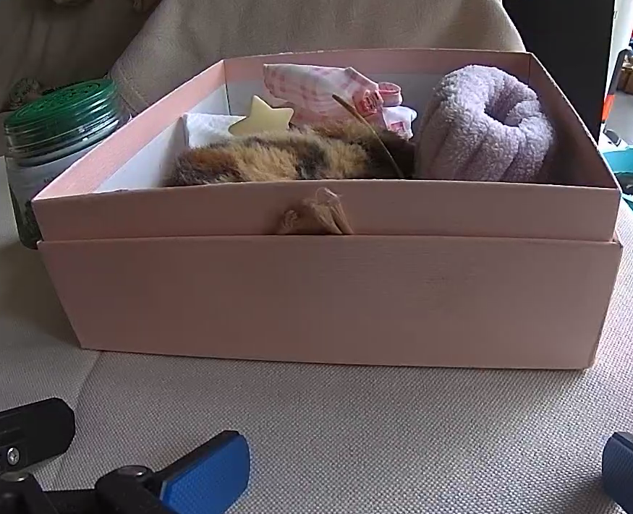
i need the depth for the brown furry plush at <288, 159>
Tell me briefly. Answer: That's 18.0 cm.
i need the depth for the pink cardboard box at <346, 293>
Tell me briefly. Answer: That's 16.7 cm.
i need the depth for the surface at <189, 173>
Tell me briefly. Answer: That's 17.5 cm.
